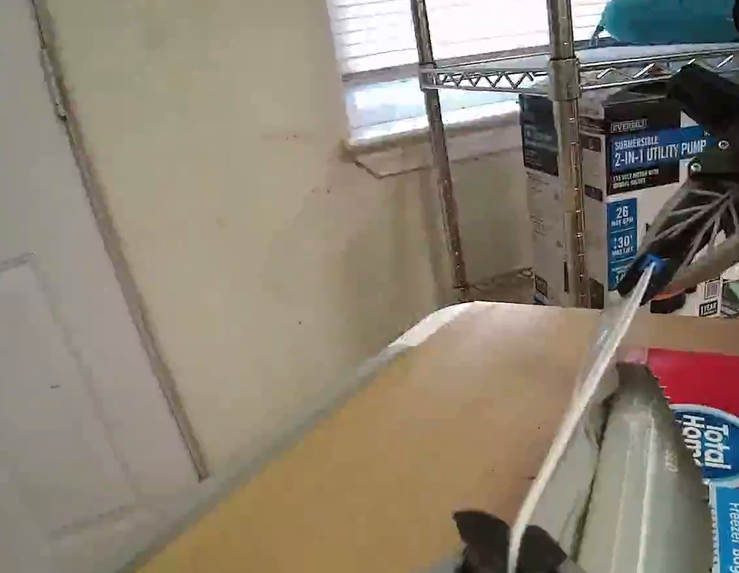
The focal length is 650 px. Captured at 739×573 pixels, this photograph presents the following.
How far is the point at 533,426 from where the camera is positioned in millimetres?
395

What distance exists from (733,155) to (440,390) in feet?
0.847

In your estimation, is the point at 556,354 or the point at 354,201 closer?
the point at 556,354

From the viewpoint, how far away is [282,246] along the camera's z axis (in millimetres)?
1143

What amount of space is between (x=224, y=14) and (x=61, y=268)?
47.2cm

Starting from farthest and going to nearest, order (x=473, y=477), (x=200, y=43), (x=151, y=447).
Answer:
(x=151, y=447) → (x=200, y=43) → (x=473, y=477)

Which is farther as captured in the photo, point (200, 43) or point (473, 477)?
point (200, 43)

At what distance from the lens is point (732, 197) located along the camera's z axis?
0.934ft

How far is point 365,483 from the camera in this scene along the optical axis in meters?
0.374

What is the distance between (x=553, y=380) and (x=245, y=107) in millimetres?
786

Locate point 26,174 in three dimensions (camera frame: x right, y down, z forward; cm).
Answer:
(-53.1, -17.7, 104.7)

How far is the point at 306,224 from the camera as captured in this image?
1.143 meters

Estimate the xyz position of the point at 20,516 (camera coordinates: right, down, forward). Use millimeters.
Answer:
(-658, 409, 1186)

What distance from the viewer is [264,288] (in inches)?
45.49

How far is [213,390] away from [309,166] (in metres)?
0.430

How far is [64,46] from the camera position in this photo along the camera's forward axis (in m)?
0.989

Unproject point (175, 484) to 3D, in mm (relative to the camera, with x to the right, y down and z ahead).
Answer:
(-379, 369, 1245)

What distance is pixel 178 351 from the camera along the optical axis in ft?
3.782

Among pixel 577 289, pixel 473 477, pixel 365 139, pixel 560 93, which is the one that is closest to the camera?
pixel 473 477

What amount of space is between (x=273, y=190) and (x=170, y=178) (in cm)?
15.9

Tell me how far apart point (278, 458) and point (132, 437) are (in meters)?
0.881

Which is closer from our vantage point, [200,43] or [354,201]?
[200,43]

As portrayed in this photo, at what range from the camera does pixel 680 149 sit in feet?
2.512
